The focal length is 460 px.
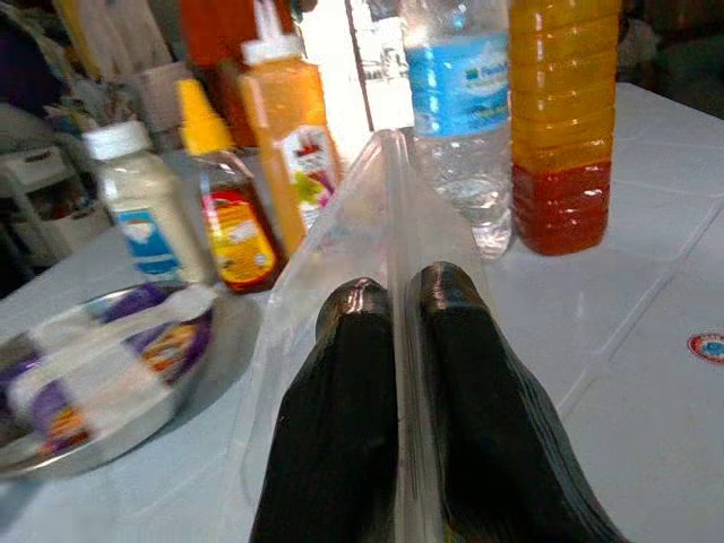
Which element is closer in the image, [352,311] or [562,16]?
[352,311]

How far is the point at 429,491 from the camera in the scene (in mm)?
66

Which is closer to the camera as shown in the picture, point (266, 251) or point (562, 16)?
point (562, 16)

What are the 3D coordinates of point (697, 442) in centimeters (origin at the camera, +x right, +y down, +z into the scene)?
(12.7, 6.7, 17.2)

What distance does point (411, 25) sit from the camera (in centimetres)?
27.2

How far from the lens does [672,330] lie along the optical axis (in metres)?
0.22

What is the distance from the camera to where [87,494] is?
8.76 inches

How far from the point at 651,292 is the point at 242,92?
27.8 centimetres

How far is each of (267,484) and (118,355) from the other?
0.24 metres

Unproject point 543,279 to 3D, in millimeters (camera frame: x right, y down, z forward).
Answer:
(116, 9, 289)

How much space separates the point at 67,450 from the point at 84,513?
0.03 m

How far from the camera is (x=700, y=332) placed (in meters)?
0.22

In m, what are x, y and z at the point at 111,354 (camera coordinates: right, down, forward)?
(-0.144, 0.051, 0.262)

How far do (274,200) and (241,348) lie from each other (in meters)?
0.11

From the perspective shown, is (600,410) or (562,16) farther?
(562,16)

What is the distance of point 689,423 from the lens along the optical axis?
179 mm

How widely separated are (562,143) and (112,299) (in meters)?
0.33

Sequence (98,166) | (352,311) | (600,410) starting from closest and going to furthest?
1. (352,311)
2. (600,410)
3. (98,166)

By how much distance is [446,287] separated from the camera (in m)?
0.08

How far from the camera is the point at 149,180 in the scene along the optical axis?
339 mm

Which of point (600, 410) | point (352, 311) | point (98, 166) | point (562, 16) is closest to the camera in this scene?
point (352, 311)

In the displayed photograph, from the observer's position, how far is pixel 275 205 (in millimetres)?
329

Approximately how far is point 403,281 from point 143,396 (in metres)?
0.19
